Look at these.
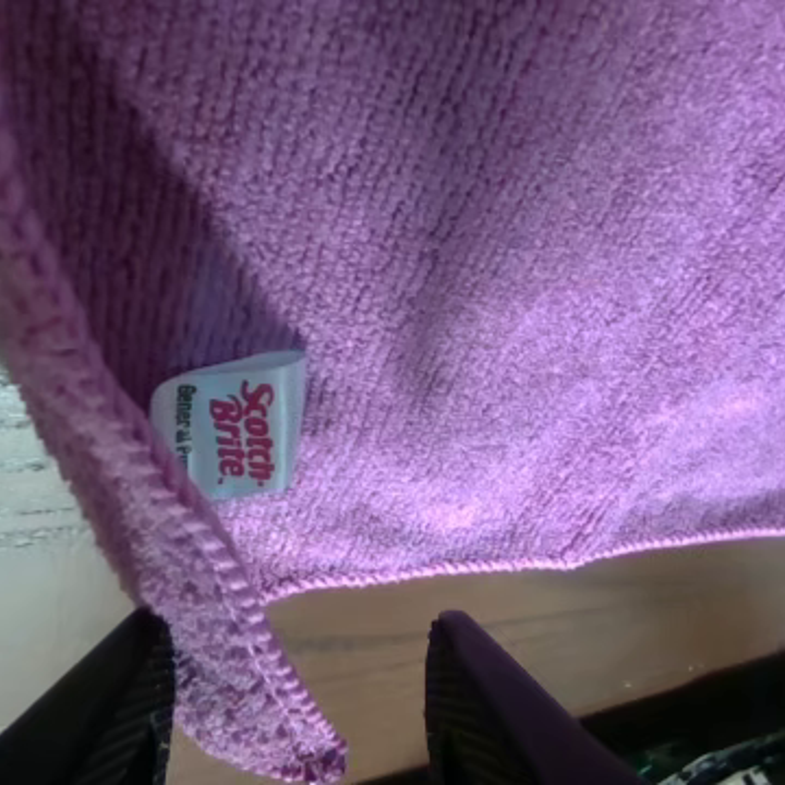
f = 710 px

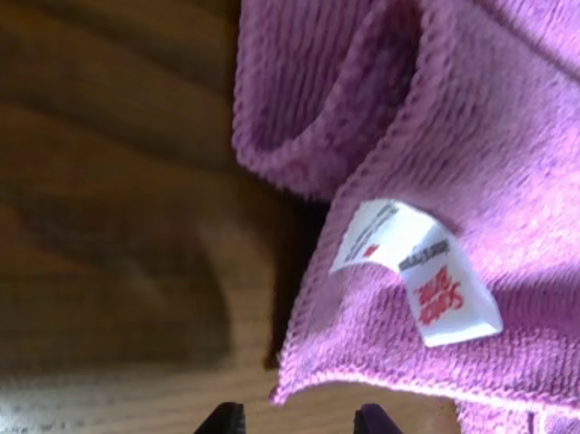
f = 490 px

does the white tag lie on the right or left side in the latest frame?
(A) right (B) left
(A)
